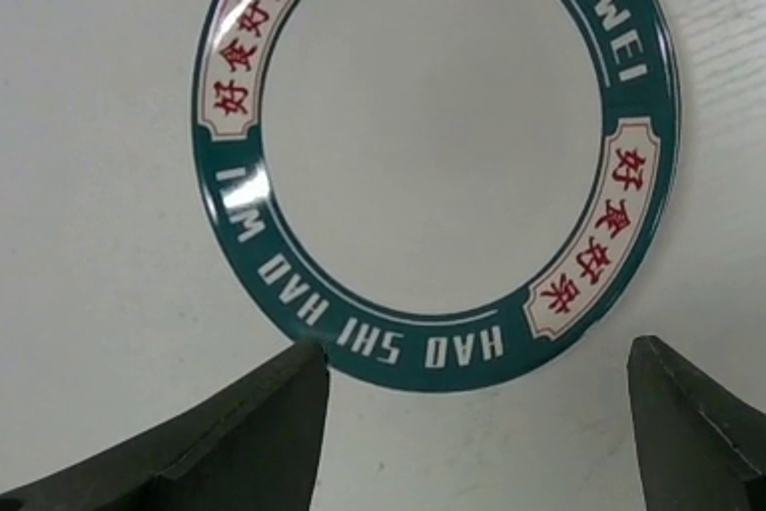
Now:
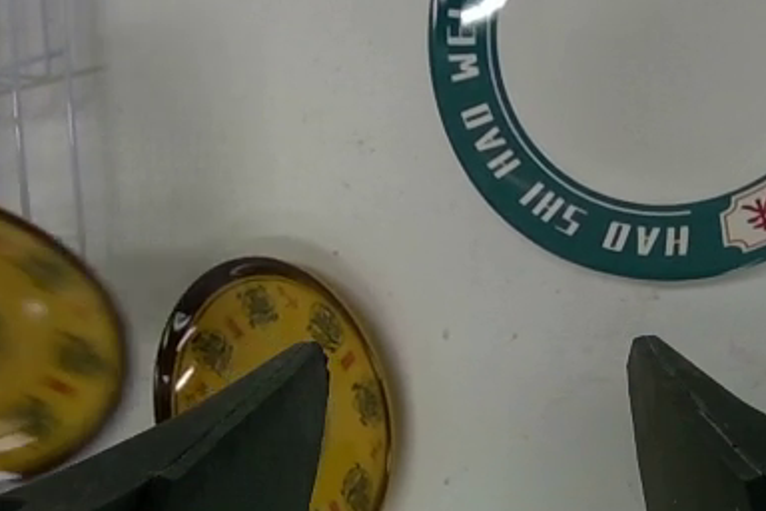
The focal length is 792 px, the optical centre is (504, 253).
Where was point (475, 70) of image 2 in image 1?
[260, 225]
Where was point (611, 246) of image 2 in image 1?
[433, 364]
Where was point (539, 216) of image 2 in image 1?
[360, 352]
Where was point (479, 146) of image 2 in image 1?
[284, 298]
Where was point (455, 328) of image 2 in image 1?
[324, 474]
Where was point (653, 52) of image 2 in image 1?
[418, 166]
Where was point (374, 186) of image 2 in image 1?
[205, 355]
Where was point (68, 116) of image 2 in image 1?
out of view
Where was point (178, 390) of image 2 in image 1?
out of view
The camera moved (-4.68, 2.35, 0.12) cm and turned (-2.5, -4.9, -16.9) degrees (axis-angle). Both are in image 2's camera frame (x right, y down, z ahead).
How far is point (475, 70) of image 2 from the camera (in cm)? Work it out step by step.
Same point in image 1: (260, 225)
Lens distortion: small
With the camera's turn undone = (260, 225) rotated by (2.5, 4.9, 16.9) degrees = (354, 133)
Parallax in x = 354 - 475 = -121 px
Pixels from centre = 354 - 504 = -150 px
Depth = (focal length · move right - pixels from centre · move ahead) / parallax = (792 · (-4.68) - (-150) · 0.12) / (-121) = (-3706.56 - (-18)) / (-121) = -3688.56 / (-121) = 30.5 cm
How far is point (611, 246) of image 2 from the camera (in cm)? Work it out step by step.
Same point in image 1: (433, 364)
Lens distortion: small
With the camera's turn undone = (433, 364) rotated by (2.5, 4.9, 16.9) degrees = (476, 314)
Parallax in x = 476 - 611 = -135 px
Pixels from centre = 476 - 504 = -28 px
Depth = (focal length · move right - pixels from centre · move ahead) / parallax = (792 · (-4.68) - (-28) · 0.12) / (-135) = (-3706.56 - (-3.36)) / (-135) = -3703.2 / (-135) = 27.4 cm
